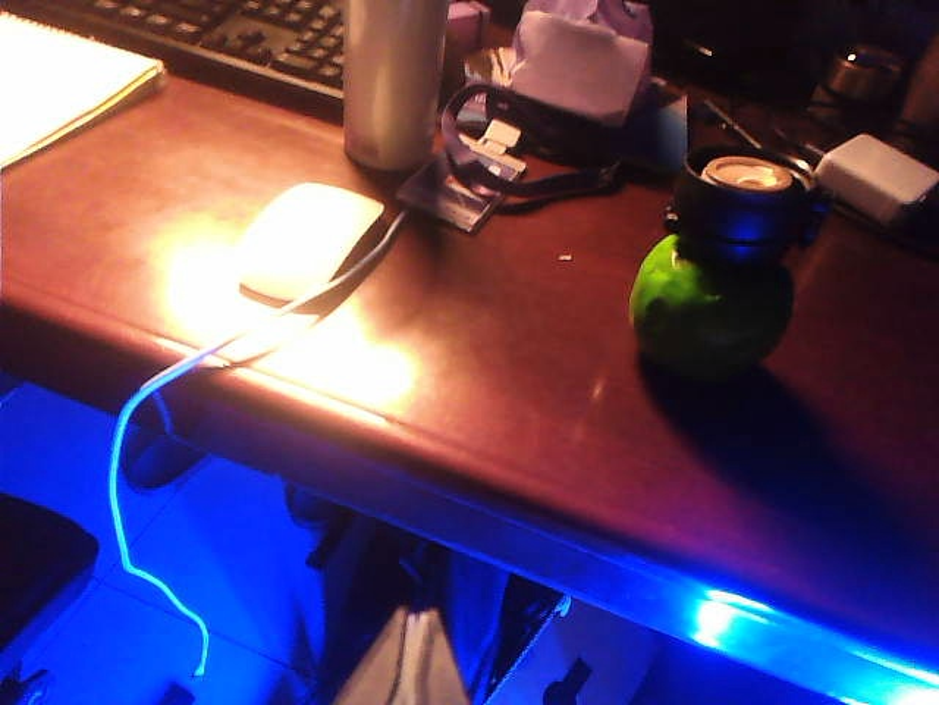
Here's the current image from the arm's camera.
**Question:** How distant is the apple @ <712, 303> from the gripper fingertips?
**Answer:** 266 mm

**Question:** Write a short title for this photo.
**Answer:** Cluttered Desk in Blue Light

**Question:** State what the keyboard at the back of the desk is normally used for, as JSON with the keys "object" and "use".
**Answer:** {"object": "keyboard", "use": "typing text and commands into a computer"}

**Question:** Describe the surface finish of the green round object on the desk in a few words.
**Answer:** Smooth and shiny

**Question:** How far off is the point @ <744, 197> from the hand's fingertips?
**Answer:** 267 mm

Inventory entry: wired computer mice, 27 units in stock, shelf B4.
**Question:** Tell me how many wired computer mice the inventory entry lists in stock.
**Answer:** The entry lists 27 units in stock.

